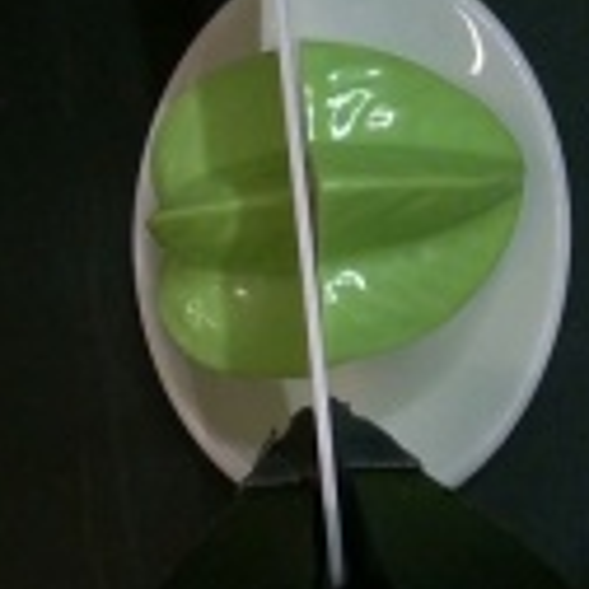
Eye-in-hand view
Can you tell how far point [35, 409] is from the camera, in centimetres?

19.5

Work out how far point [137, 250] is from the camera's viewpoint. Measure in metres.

0.196

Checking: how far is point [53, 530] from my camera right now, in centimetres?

19.1

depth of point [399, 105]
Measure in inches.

6.2

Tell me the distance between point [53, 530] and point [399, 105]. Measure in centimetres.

12.0

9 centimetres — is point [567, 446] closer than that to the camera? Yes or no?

No

